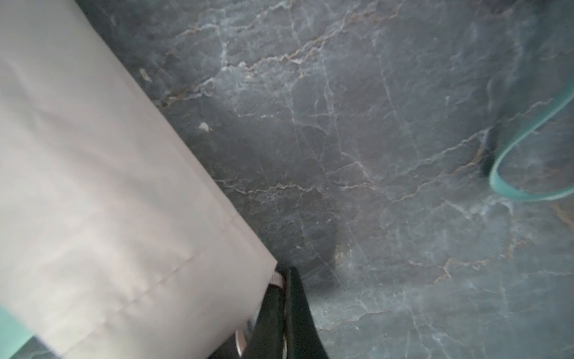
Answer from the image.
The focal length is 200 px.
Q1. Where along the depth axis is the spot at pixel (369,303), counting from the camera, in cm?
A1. About 10.5cm

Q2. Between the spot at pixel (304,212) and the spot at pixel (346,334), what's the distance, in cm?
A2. About 6.6cm

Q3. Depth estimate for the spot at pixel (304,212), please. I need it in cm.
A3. About 9.5cm

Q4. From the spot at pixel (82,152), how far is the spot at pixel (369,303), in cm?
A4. About 13.2cm

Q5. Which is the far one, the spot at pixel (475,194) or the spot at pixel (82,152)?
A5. The spot at pixel (475,194)

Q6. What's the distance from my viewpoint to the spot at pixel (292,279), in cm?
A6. About 9.1cm

